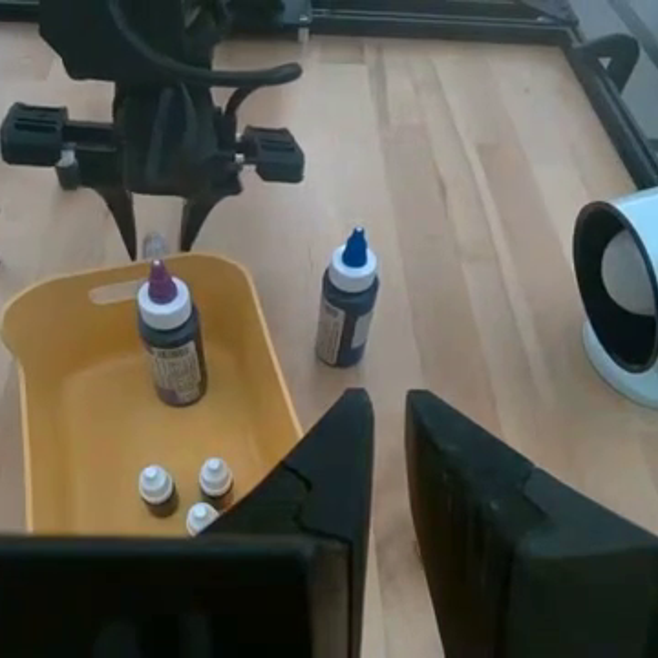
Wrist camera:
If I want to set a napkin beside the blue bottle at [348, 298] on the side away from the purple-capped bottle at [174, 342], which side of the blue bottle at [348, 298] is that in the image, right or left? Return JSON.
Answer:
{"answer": "right"}
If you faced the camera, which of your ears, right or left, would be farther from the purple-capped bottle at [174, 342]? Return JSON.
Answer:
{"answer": "left"}
